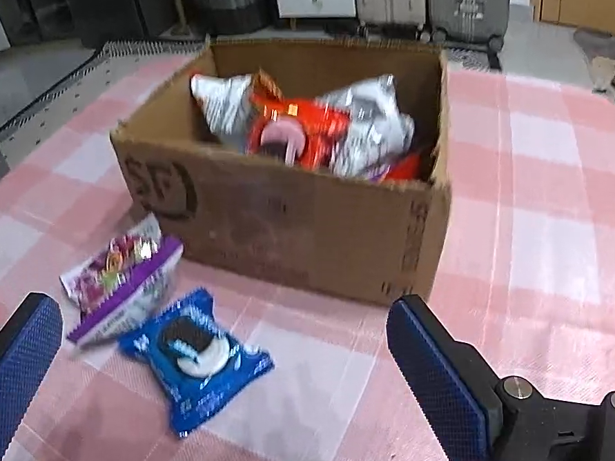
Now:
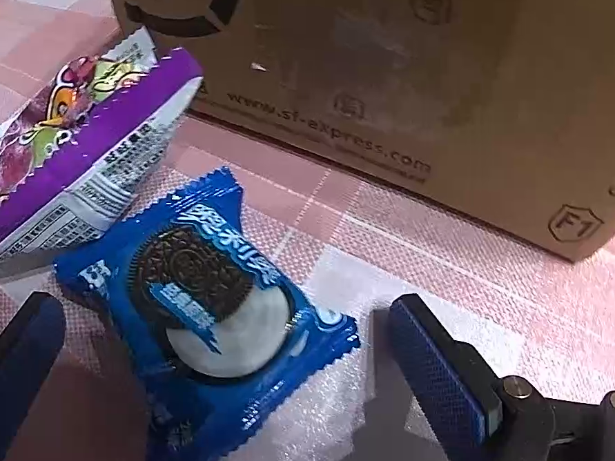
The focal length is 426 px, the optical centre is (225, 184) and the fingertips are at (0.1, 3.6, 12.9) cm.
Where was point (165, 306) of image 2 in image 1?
[176, 350]
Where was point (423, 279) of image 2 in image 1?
[311, 332]
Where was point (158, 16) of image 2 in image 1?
[159, 210]
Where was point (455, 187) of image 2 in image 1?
[323, 282]
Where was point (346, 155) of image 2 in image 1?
[267, 273]
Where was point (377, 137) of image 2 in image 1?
[277, 263]
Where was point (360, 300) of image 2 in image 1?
[274, 346]
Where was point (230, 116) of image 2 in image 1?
[204, 258]
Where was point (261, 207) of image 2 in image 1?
[224, 305]
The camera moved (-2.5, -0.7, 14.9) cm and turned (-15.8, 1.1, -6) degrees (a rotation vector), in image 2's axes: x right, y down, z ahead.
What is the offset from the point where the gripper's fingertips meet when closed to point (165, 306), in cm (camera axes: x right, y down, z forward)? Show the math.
Same point in image 1: (176, 350)
Lens distortion: too large to triangulate
Estimated depth ≈ 11.9 cm
Right of the camera = (x - centre x) * depth / focal length = (165 - 225) * 11.9 / 426 = -1.7 cm
Down from the camera = (y - centre y) * depth / focal length = (306 - 184) * 11.9 / 426 = 3.4 cm
From the fingertips = (right, down, depth) - fingertips = (-1.7, 3.4, 11.9) - (0.1, 3.6, 12.9) = (-1.8, -0.2, -1.0) cm
Is that point where the fingertips would close? yes
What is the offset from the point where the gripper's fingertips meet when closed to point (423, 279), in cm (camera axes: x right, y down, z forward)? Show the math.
Same point in image 1: (311, 332)
Lens distortion: too large to triangulate
Estimated depth ≈ 13.7 cm
Right of the camera ≈ 7.1 cm
Down from the camera ≈ 3.4 cm
From the fingertips = (right, down, depth) - fingertips = (7.1, 3.4, 13.7) - (0.1, 3.6, 12.9) = (7.0, -0.2, 0.8) cm
Is that point where the fingertips would close? no
